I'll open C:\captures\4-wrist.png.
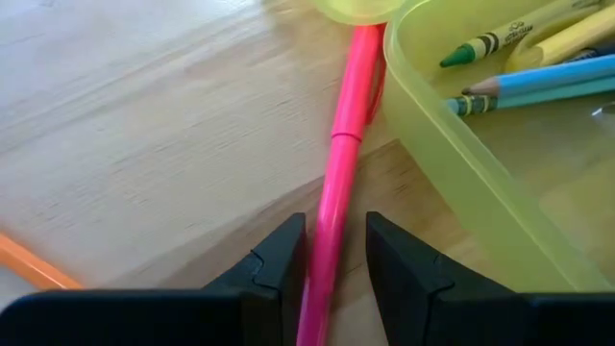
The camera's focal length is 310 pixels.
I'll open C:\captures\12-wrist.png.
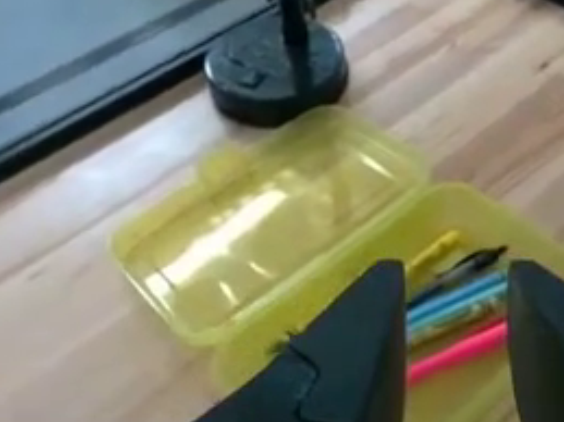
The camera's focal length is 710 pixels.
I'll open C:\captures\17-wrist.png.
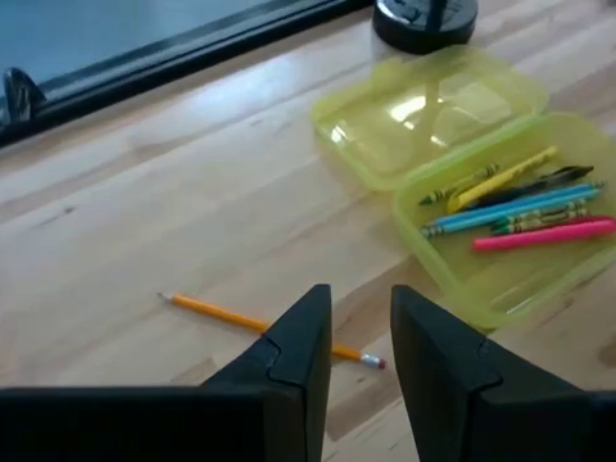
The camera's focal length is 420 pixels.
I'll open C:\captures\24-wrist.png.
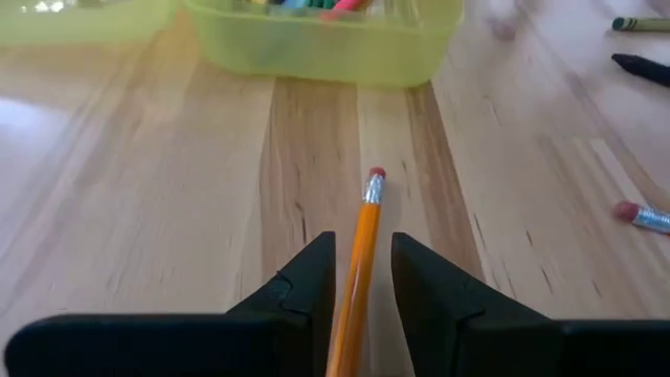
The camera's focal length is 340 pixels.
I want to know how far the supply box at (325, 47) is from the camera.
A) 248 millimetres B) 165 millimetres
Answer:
B)
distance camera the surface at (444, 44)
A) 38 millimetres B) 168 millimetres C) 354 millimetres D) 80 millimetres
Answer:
B)
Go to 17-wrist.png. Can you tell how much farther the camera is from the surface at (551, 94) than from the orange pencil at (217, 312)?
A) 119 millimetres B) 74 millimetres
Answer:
A)
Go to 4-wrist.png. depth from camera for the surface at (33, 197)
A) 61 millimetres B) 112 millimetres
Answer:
B)
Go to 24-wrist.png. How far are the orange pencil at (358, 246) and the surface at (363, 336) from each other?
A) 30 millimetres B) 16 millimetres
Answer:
A)
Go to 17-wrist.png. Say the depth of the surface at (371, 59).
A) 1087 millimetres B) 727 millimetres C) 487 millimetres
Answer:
C)
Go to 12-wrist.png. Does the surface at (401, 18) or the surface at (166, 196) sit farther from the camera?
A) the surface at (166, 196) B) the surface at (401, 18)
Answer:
B)
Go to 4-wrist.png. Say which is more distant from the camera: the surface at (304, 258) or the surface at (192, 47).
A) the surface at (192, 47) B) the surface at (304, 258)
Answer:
A)
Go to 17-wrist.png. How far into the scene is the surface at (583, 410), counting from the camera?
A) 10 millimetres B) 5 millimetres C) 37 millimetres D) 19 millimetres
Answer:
C)
